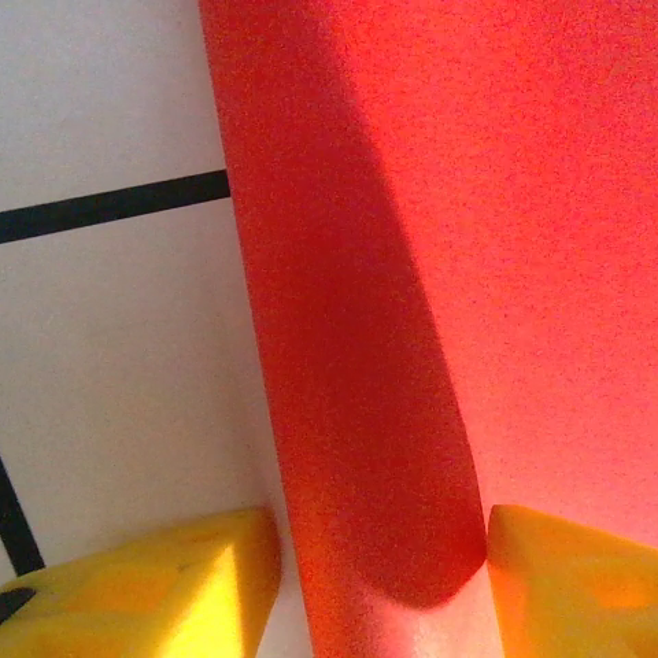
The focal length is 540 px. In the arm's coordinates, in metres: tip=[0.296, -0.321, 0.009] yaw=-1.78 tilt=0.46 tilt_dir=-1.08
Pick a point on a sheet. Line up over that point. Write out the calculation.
Sheet: at (477, 273)
Where the gripper would land: (373, 529)
Error right in the image ~ 0.017 m
Error up in the image ~ 0.044 m
Image right, in the arm's axes = (cos(yaw), sin(yaw)) = (cos(-1.78), sin(-1.78)) = (-0.208, -0.978)
Image up, in the arm's axes = (-sin(yaw), cos(yaw)) = (0.978, -0.208)
Move = error right * image right + error up * image up = 0.017 * (-0.208, -0.978) + 0.044 * (0.978, -0.208) = (0.039, -0.026) m
New position = tip + move = (0.296, -0.321) + (0.039, -0.026) = (0.335, -0.347) m
Distance to move = sqrt(0.039**2 + (-0.026)**2) = 0.047 m
Lined up before the move (within 0.02 m)? 0.047 >= 0.02, so no
